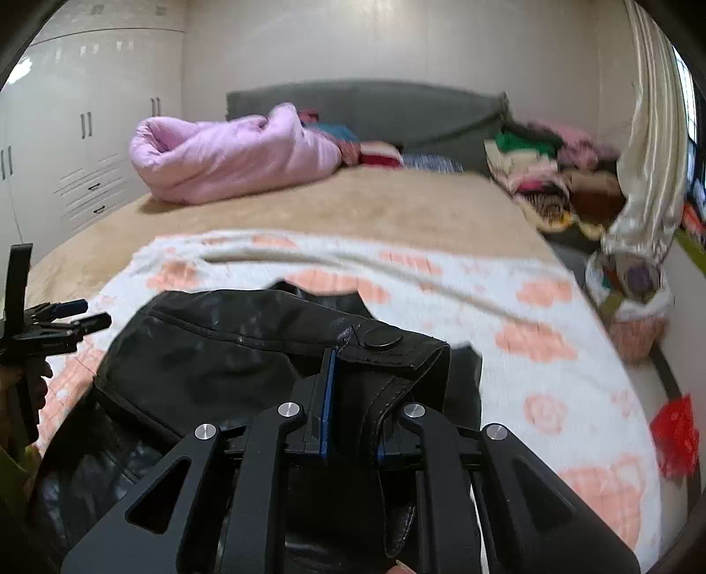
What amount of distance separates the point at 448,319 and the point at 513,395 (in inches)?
6.03

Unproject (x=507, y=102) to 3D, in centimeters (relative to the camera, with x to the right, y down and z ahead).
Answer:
(109.1, -130.7, 130.9)

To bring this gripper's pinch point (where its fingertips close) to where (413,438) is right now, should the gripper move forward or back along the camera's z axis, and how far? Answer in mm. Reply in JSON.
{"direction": "back", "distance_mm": 63}

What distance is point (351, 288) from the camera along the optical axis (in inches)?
17.31

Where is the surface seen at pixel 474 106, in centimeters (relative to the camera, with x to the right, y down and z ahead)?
(83.5, -123.4, 137.5)

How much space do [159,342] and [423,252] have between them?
1.673 feet

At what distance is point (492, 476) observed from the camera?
0.154 ft

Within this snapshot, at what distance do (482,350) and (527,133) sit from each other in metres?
1.453

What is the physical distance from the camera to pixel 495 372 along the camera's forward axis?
0.975ft

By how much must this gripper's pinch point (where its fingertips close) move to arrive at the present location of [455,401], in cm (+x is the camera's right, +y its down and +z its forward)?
(7.5, 4.4, 4.6)

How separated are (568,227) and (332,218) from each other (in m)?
1.235

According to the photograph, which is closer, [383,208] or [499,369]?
[499,369]

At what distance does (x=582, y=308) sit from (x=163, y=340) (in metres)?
0.653

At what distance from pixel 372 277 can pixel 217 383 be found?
1.114 ft

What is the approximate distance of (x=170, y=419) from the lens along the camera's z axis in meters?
0.141

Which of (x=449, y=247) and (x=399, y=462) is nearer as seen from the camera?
(x=399, y=462)

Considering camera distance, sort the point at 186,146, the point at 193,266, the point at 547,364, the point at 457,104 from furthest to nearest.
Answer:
the point at 457,104
the point at 186,146
the point at 193,266
the point at 547,364

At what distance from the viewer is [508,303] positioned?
41.0cm

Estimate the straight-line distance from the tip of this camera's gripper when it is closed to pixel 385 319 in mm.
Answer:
258

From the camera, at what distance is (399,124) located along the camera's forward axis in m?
1.561

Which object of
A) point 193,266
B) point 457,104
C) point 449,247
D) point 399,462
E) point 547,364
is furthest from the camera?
point 457,104

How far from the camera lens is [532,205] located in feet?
3.650

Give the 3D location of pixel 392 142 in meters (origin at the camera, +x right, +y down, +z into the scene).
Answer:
(0.286, -0.993, 1.624)

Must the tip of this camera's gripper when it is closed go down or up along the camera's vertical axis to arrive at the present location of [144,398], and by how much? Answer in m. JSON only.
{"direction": "down", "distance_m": 0.044}

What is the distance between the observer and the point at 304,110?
5.389ft

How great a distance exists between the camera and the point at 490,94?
1.347 meters

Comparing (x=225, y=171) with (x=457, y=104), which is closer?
(x=225, y=171)
